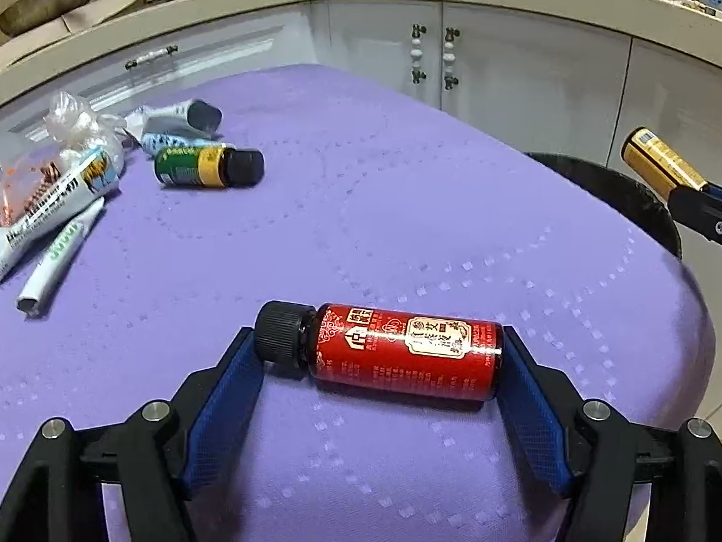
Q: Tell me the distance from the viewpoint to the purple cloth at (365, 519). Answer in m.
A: 0.080 m
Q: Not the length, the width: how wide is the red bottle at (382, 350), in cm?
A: 2.3 cm
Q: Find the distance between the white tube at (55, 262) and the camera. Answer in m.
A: 0.147 m
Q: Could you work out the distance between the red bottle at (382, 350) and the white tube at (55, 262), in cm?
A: 17.5 cm
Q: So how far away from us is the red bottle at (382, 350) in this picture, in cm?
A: 10.3 cm
